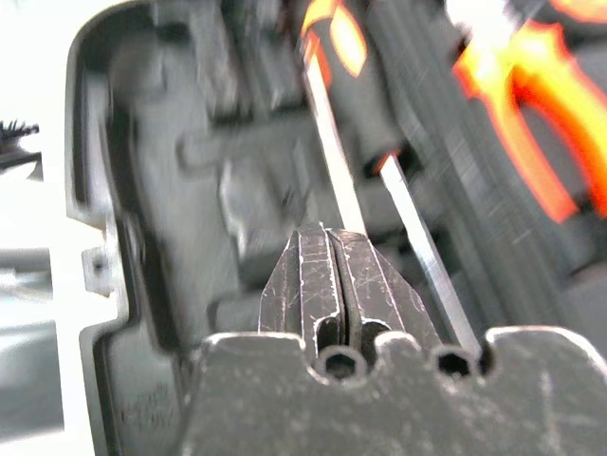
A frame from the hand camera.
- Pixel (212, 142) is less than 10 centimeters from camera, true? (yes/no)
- no
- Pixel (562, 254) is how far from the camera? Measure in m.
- roughly 0.141 meters
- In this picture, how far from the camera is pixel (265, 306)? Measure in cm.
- roughly 7.4 centimeters
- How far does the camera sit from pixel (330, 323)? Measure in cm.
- roughly 6.4 centimeters
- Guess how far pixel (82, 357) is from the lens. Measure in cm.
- roughly 11.9 centimeters
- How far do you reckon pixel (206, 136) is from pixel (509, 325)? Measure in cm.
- roughly 14.6 centimeters
